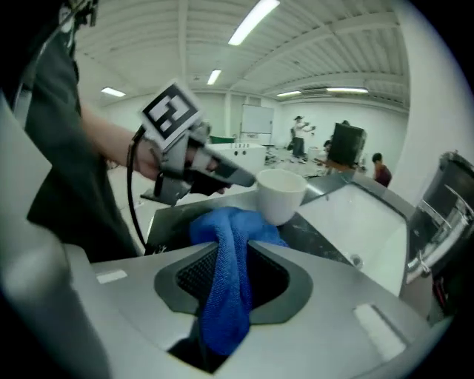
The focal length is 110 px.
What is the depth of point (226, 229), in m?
0.107
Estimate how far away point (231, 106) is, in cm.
449.0
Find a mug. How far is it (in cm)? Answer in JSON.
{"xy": [285, 187], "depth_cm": 19.0}
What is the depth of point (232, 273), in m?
0.086
